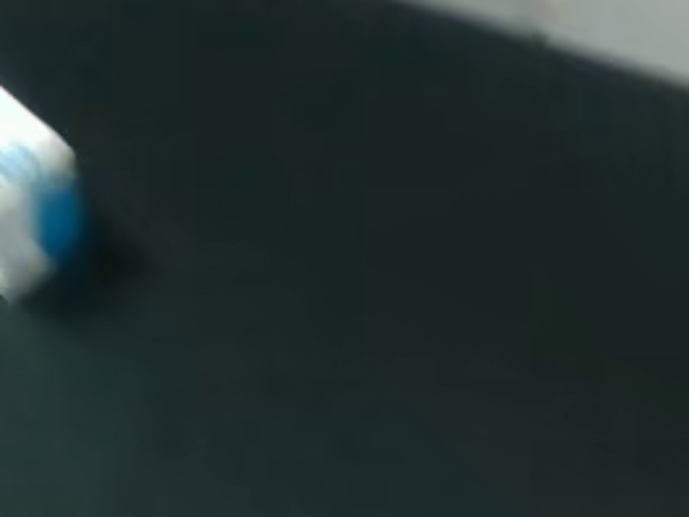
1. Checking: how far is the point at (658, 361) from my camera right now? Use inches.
23.0 inches
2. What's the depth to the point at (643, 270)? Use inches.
23.6 inches
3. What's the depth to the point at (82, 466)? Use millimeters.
542 millimeters
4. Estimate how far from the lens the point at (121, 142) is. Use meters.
0.604 meters
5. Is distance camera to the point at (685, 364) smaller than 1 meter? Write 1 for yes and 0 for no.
1
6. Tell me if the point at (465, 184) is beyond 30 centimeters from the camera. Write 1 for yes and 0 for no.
1
